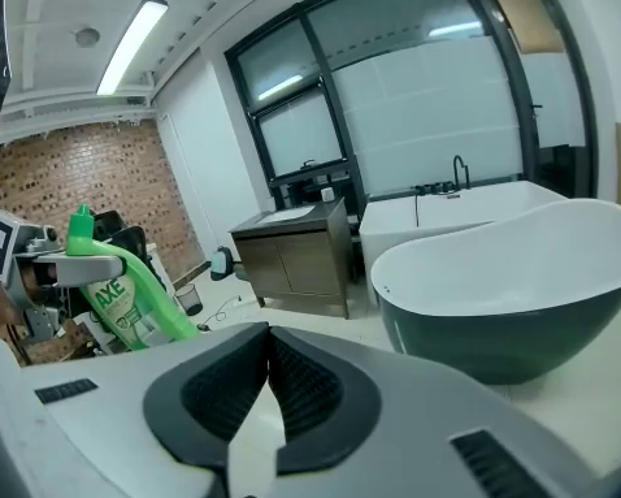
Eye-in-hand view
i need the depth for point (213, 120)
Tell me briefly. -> Roughly 161 cm from the viewpoint.
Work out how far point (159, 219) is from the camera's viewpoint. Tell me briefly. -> Roughly 206 cm from the viewpoint.
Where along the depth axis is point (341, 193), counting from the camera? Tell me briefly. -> Somewhere near 192 cm.
